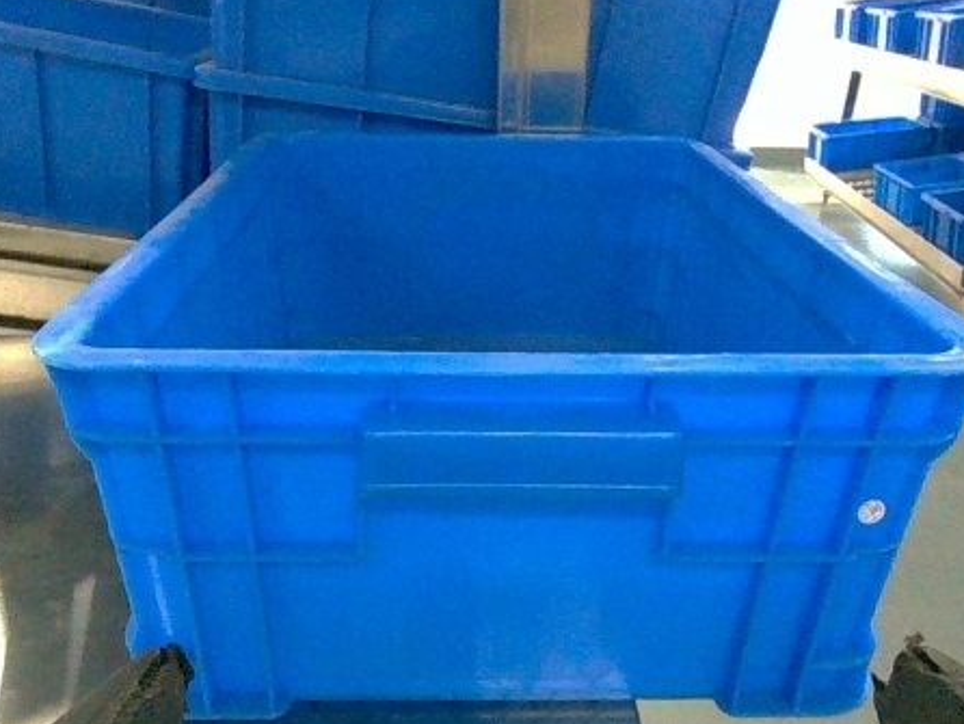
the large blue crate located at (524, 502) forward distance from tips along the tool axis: 18.9 cm
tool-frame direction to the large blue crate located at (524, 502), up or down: down
